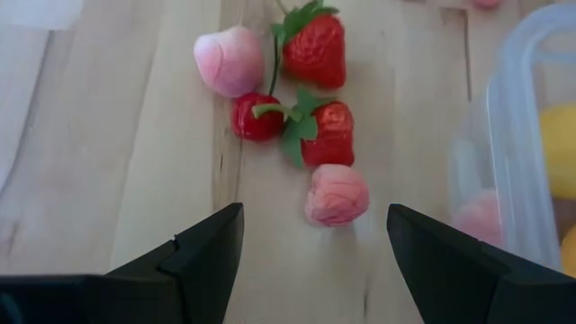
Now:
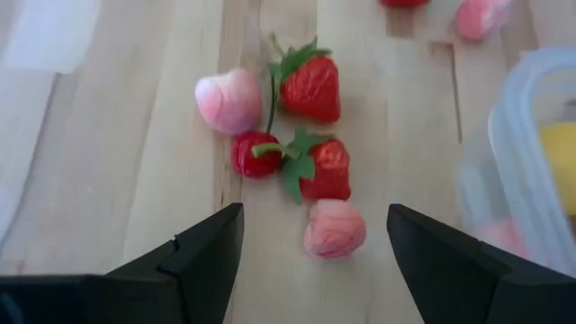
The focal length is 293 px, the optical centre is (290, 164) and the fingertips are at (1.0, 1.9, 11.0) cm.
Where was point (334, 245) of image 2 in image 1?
[336, 210]
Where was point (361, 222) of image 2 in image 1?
[364, 188]
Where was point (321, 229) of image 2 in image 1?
[323, 194]
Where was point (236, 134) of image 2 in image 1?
[236, 96]
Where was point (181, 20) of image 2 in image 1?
out of view
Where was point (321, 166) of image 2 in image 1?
[324, 128]
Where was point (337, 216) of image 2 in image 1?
[340, 180]
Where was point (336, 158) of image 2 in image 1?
[339, 120]
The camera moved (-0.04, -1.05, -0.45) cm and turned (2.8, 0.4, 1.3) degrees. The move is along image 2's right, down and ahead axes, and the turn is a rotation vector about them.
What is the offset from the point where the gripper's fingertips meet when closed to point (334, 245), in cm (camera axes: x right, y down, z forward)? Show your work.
Same point in image 1: (336, 210)
Lens distortion: small
Corrected for the turn = (336, 210) rotated by (-2.8, -0.4, -1.3) degrees = (336, 224)
Parallax in y = 224 - 245 = -21 px
Pixels from centre = 224 - 164 = 60 px
Depth = (focal length * move down - pixels from centre * move ahead) / parallax = (293 * (-1.05) - 60 * (-0.45)) / (-21) = (-307.65 - (-27)) / (-21) = -280.65 / (-21) = 13.4 cm
Right of the camera = (x - centre x) * depth / focal length = (334 - 290) * 13.4 / 293 = 2.0 cm
Down from the camera = (y - centre y) * depth / focal length = (245 - 164) * 13.4 / 293 = 3.7 cm
Offset = (right, down, depth) - fingertips = (2.0, 3.7, 13.4) - (1.0, 1.9, 11.0) = (1.0, 1.8, 2.4) cm
Would closing now pinch that exact spot? no
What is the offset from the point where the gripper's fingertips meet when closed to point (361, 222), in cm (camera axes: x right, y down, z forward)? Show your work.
Same point in image 1: (364, 188)
Lens distortion: small
Corrected for the turn = (364, 188) rotated by (-2.8, -0.4, -1.3) degrees = (363, 201)
Parallax in y = 201 - 222 = -21 px
Pixels from centre = 201 - 164 = 37 px
Depth = (focal length * move down - pixels from centre * move ahead) / parallax = (293 * (-1.05) - 37 * (-0.45)) / (-21) = (-307.65 - (-16.65)) / (-21) = -291 / (-21) = 13.9 cm
Right of the camera = (x - centre x) * depth / focal length = (361 - 290) * 13.9 / 293 = 3.4 cm
Down from the camera = (y - centre y) * depth / focal length = (222 - 164) * 13.9 / 293 = 2.8 cm
Offset = (right, down, depth) - fingertips = (3.4, 2.8, 13.9) - (1.0, 1.9, 11.0) = (2.4, 0.9, 2.9) cm
Would closing now pinch that exact spot? no
